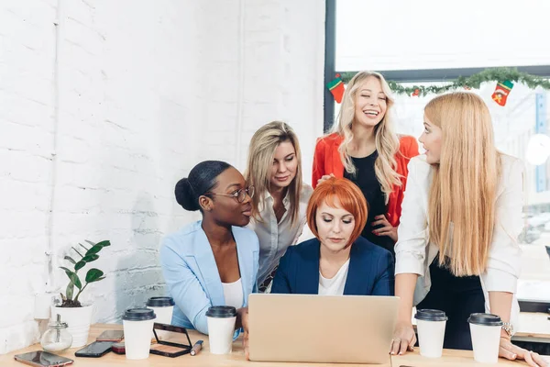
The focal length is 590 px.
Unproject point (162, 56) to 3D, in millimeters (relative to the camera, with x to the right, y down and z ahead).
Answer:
(-480, -543, 2541)

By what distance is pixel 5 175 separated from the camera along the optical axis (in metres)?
1.59

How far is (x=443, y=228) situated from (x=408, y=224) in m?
0.11

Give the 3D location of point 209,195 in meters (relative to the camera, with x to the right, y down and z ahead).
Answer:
(-0.23, 0.04, 2.07)

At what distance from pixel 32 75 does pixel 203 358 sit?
924 millimetres

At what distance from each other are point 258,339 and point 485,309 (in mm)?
810

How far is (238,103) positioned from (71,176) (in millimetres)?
1238

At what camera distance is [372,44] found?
11.1ft

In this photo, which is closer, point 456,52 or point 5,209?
point 5,209

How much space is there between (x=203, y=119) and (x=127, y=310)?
1550 millimetres

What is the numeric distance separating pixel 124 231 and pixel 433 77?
192 centimetres

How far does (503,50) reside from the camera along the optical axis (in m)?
3.22

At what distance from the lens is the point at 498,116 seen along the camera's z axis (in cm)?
320

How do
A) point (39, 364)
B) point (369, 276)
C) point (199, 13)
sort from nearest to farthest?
point (39, 364) < point (369, 276) < point (199, 13)

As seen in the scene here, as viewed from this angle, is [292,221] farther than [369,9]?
No

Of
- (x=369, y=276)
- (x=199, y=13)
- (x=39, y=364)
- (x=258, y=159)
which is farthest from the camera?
(x=199, y=13)

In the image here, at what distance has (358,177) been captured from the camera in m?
2.46

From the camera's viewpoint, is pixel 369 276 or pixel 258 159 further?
pixel 258 159

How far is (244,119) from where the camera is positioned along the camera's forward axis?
297 centimetres

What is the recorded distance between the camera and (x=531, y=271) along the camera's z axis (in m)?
3.16

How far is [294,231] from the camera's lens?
2389mm

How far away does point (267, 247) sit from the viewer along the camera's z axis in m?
2.39

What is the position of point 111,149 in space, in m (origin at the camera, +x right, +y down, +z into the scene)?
(-0.59, -0.12, 2.13)
